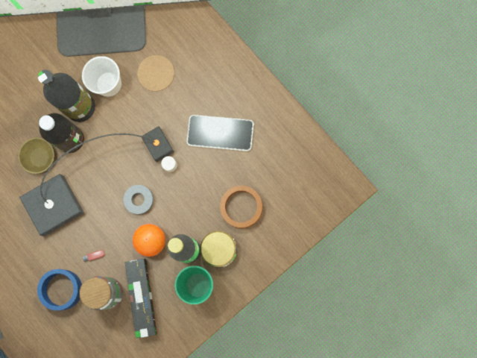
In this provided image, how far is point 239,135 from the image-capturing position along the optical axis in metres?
2.085

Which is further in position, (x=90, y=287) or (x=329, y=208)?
(x=329, y=208)

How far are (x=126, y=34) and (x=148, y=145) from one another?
290 millimetres

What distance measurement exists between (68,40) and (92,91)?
0.187 metres

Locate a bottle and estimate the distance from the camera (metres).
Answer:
(67,95), 1.921 metres

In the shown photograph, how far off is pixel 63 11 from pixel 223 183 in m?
0.556

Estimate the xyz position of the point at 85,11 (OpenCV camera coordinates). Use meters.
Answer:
(-0.369, -0.403, 2.093)

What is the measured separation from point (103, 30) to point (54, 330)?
0.736 meters

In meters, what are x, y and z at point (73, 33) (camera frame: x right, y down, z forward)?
(-0.407, -0.357, 2.142)

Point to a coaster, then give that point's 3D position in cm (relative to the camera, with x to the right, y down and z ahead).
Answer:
(156, 73), at (-20.1, -25.8, 212.2)

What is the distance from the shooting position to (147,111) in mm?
2115

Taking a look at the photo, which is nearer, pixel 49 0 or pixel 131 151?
pixel 49 0

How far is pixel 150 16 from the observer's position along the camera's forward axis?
2147 millimetres

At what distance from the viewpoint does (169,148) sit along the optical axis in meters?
2.065

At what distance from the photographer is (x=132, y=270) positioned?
6.662 feet

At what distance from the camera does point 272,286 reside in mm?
2875

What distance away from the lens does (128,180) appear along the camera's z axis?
2096mm

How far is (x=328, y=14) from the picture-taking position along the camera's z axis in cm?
298.4
